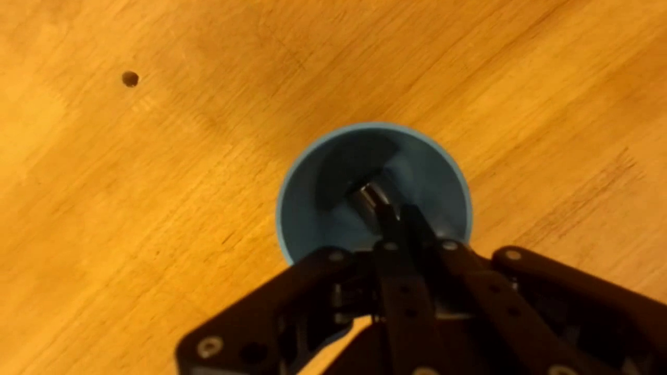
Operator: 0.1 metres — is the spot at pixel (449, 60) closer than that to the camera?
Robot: No
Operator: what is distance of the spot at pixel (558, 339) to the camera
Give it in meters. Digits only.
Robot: 0.077
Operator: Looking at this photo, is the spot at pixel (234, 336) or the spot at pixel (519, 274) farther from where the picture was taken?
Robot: spot at pixel (519, 274)
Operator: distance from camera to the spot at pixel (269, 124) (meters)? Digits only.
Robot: 0.227
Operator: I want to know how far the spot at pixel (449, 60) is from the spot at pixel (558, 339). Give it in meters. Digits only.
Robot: 0.171
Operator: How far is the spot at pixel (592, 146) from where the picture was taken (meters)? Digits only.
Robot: 0.217
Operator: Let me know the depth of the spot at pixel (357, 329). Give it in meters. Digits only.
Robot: 0.249
